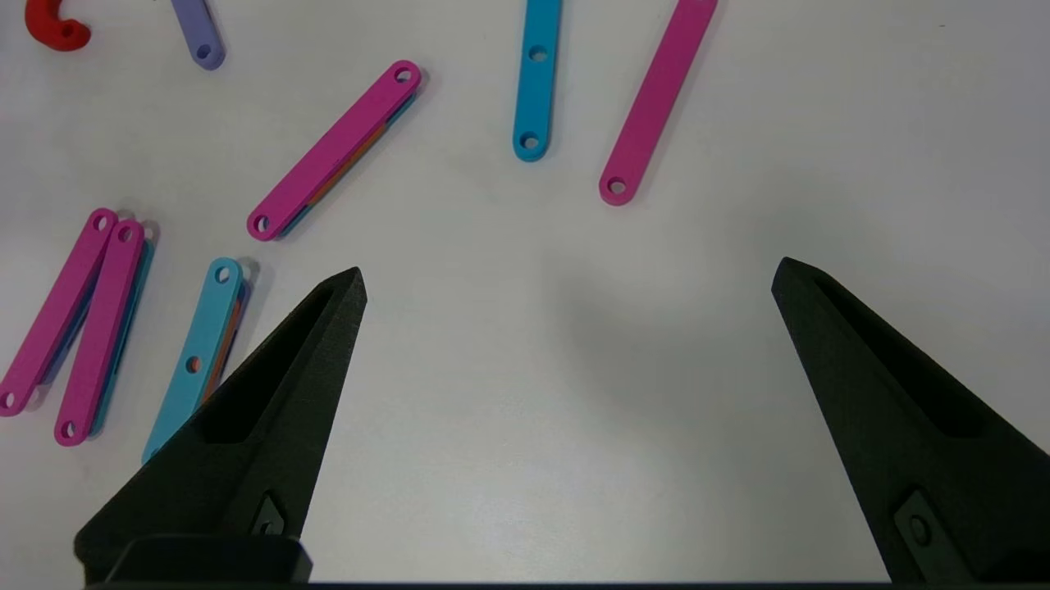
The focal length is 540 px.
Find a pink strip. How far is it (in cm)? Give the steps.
Location: (89, 375)
Edges: (68, 445), (133, 221)
Size in pixels = sqrt((133 - 68)^2 + (445 - 221)^2) = 233 px
Real size: about 12.8 cm
Depth = focal length * real size / size in pixels = 540 * 12.8 / 233 = 29.7 cm
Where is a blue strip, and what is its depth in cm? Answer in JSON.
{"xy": [537, 120], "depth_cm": 27.4}
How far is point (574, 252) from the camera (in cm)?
26.5
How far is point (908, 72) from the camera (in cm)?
25.1
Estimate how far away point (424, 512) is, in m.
0.254
